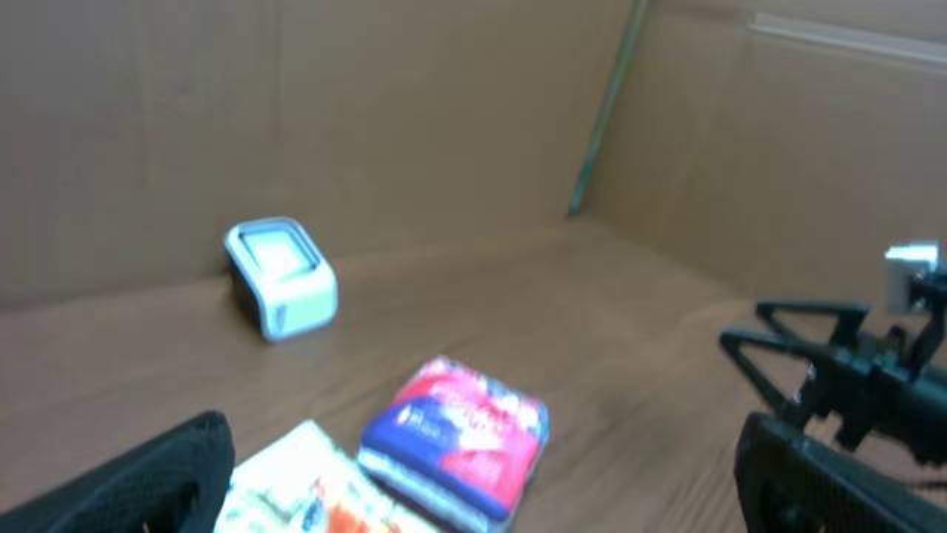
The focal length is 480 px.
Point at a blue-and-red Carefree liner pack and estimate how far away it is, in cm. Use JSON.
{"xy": [455, 438], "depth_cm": 38.4}
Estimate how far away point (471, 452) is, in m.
0.38
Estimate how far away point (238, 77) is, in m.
0.54
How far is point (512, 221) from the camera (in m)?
0.99
